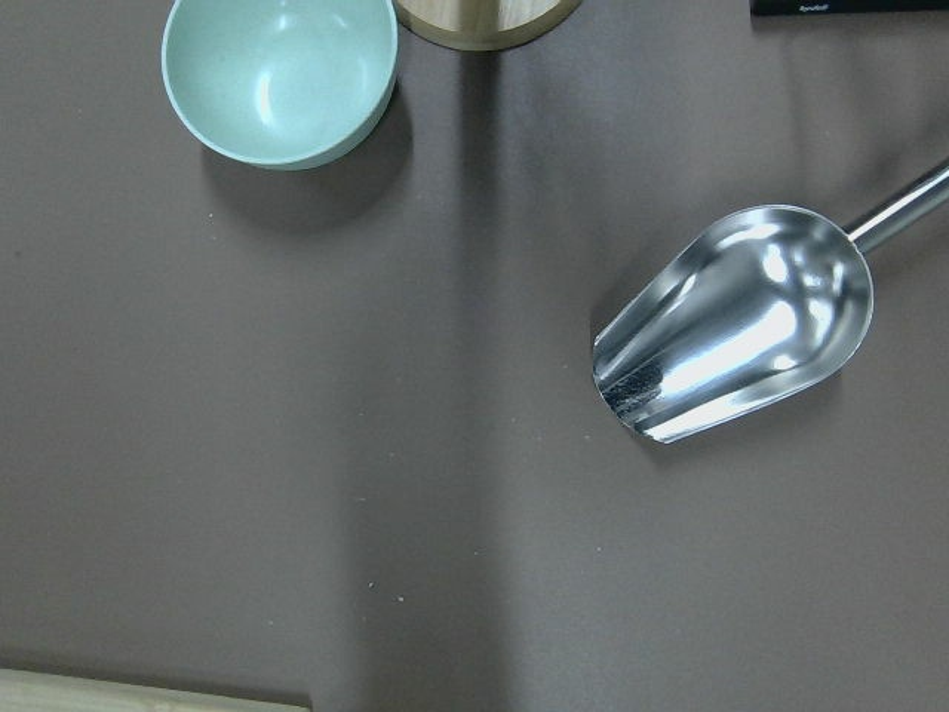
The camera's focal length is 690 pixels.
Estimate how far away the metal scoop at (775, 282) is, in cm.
36.3
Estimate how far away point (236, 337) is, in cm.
42.4
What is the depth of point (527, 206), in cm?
41.3
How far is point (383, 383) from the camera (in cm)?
41.2
